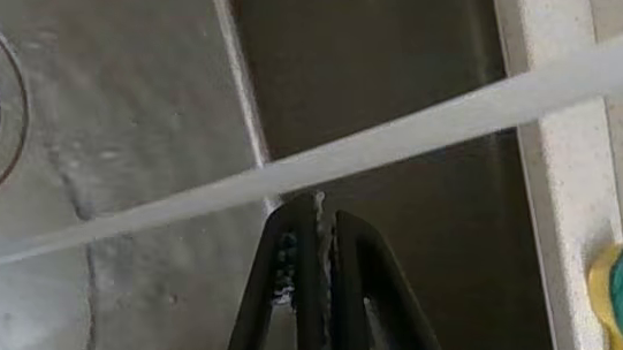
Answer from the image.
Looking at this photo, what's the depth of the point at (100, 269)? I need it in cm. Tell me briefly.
It's about 48.5 cm away.
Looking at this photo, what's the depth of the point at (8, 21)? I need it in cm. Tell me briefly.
It's about 46.0 cm away.
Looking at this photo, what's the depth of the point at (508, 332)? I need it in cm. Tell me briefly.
It's about 51.0 cm away.
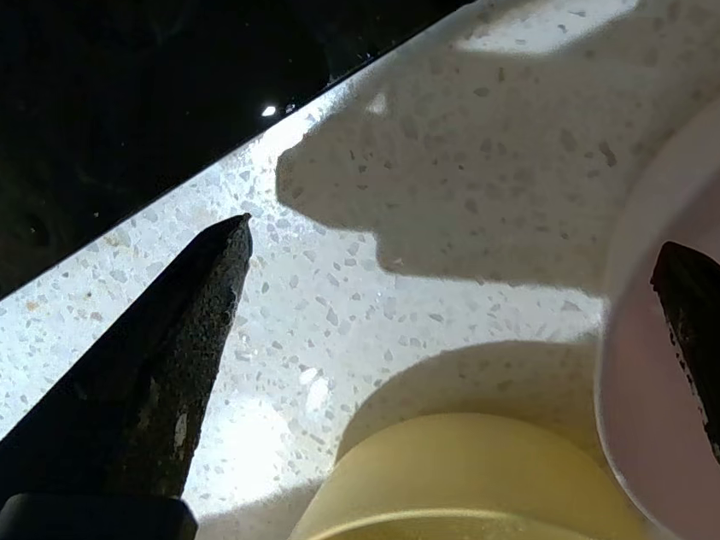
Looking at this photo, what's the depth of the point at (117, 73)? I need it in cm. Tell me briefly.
It's about 13.0 cm away.
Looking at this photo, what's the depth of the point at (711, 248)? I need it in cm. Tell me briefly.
It's about 12.9 cm away.
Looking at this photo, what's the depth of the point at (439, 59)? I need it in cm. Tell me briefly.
It's about 11.9 cm away.
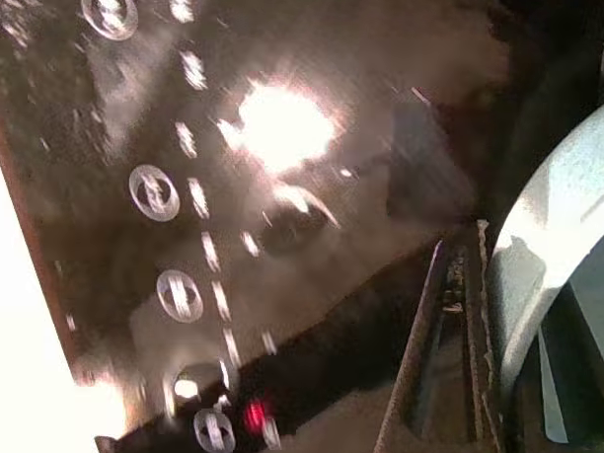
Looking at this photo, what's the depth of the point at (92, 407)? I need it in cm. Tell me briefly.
It's about 22.0 cm away.
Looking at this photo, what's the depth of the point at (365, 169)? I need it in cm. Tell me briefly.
It's about 16.1 cm away.
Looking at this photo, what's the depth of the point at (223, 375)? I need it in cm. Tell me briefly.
It's about 19.8 cm away.
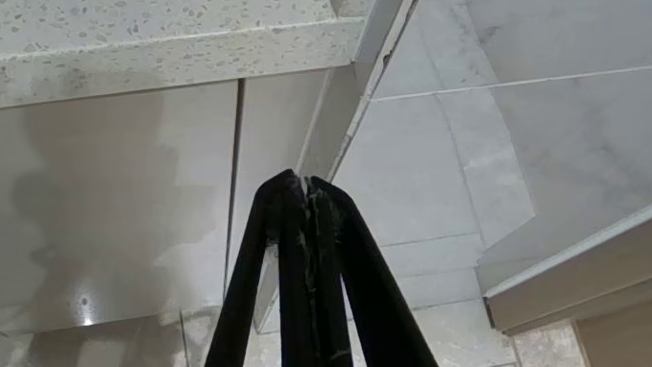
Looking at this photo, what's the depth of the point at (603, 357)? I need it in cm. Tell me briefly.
It's about 91.7 cm away.
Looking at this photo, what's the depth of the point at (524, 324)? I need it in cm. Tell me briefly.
It's about 89.9 cm away.
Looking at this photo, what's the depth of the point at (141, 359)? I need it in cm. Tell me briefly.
It's about 87.9 cm away.
